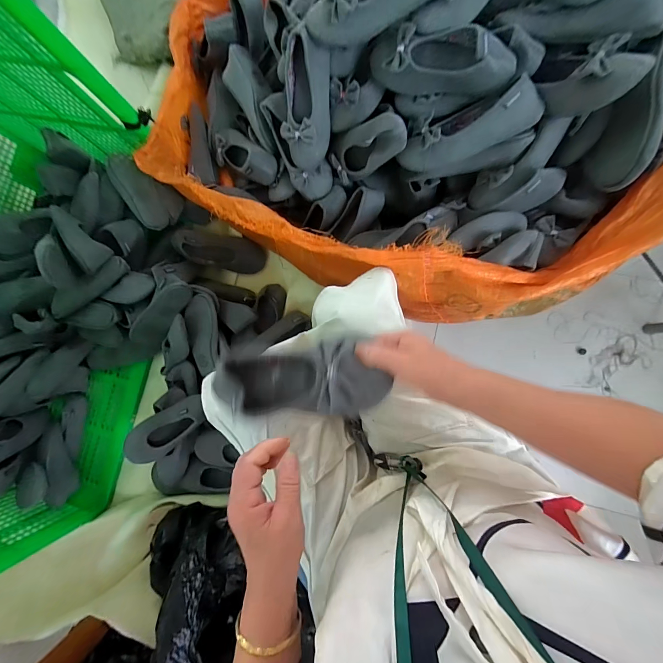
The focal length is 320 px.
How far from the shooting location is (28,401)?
0.91 m

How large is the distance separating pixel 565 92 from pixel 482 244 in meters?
0.25

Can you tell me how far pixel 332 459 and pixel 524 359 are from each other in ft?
2.17

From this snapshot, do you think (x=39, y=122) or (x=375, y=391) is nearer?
(x=375, y=391)

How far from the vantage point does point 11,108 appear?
0.79 meters

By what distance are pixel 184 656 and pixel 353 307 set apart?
0.70 meters

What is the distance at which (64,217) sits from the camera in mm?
781

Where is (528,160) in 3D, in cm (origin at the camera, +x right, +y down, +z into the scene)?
(35.7, -30.9, 57.7)

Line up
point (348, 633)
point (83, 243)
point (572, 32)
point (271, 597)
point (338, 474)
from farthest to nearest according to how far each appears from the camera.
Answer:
1. point (83, 243)
2. point (572, 32)
3. point (338, 474)
4. point (271, 597)
5. point (348, 633)

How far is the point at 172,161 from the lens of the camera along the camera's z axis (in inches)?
33.48

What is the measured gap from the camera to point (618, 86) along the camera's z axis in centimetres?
45.9

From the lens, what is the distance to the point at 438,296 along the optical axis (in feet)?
1.97

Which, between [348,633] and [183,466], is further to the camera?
[183,466]

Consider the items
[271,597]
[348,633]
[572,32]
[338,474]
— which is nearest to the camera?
[348,633]

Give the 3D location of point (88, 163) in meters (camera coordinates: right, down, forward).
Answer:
(-0.661, -0.457, 0.868)

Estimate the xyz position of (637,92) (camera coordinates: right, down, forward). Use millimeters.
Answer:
(486, -379, 507)

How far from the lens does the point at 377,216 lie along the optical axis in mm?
743

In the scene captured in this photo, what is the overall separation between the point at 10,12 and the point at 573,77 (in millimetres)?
872

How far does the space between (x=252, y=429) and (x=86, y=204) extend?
807mm

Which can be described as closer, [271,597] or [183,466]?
[271,597]

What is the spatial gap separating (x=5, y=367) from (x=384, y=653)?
117.2 cm

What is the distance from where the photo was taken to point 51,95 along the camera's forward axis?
70.6cm

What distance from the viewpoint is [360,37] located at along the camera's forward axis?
1.858 ft
